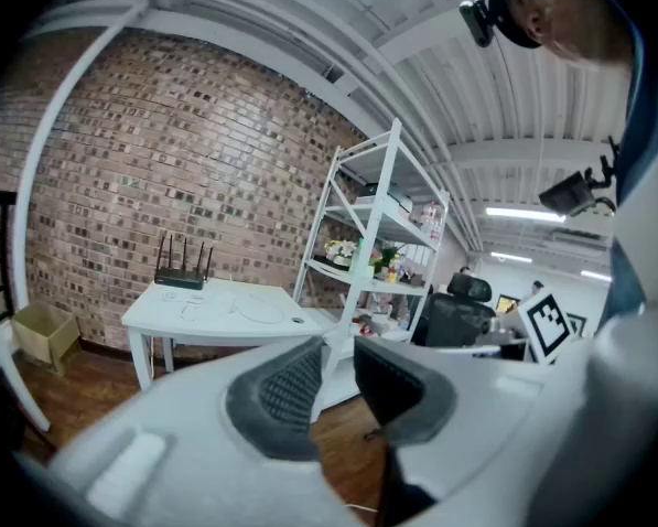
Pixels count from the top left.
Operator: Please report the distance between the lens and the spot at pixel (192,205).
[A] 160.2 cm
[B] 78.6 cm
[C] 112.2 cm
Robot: [B] 78.6 cm
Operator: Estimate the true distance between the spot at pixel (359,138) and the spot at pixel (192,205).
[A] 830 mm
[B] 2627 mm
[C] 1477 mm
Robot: [C] 1477 mm
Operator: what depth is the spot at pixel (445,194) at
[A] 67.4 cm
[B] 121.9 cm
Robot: [B] 121.9 cm
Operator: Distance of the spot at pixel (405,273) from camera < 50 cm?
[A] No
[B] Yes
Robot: [A] No
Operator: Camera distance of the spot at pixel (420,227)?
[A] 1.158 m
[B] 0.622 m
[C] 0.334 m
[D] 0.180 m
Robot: [A] 1.158 m
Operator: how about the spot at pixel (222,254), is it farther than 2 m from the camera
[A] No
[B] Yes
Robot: [A] No
